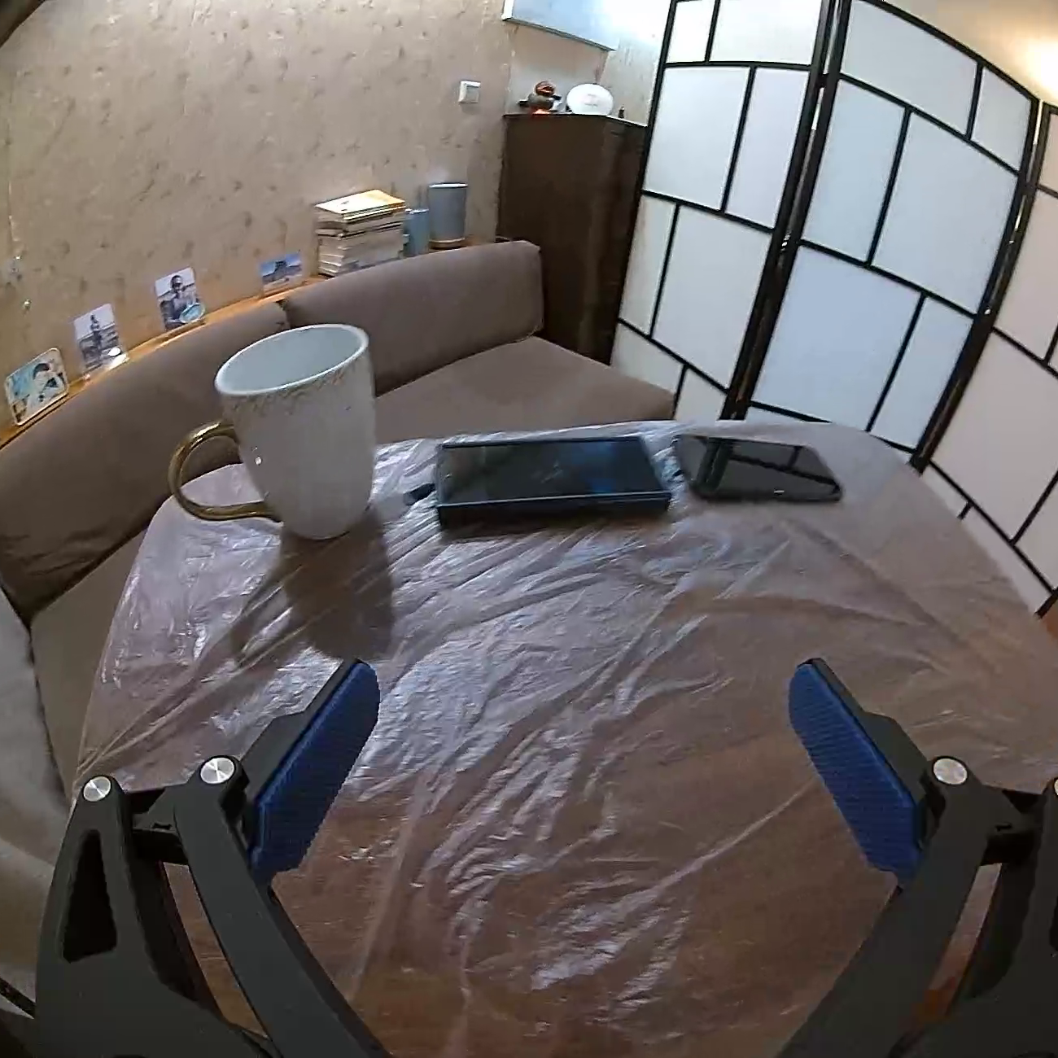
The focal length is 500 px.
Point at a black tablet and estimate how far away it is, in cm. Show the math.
Pixel: (537, 475)
Edges: (436, 484), (657, 472)
Apparent span = sqrt((657 - 436)^2 + (484 - 472)^2) = 221 px
True span: about 14.9 cm
Distance = focal length * true span / apparent span = 500 * 14.9 / 221 = 33.7 cm
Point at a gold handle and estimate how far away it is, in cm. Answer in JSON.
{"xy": [212, 431], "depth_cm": 19.8}
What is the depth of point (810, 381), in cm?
136.7
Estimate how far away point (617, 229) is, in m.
1.590
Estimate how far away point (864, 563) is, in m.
0.321
